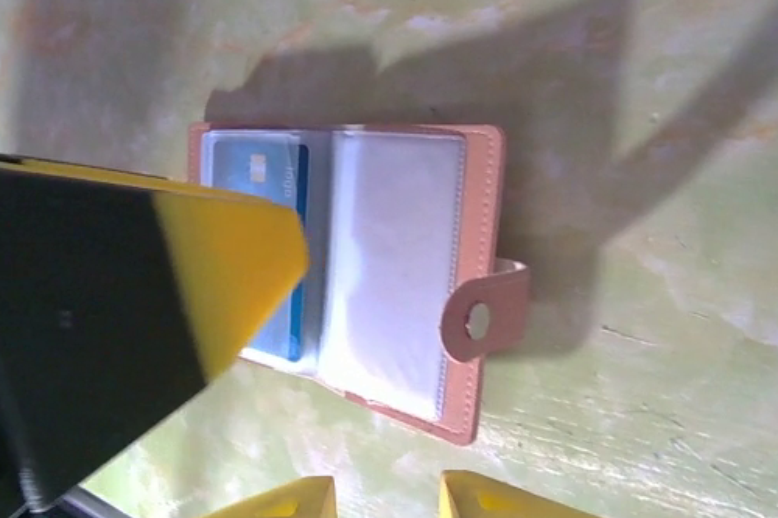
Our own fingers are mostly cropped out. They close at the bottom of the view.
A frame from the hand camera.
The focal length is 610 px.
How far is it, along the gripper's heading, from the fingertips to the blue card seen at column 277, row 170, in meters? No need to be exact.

Close to 0.16 m.

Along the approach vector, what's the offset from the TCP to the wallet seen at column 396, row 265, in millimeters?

About 122 mm, forward only.

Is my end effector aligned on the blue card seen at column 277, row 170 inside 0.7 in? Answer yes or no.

no

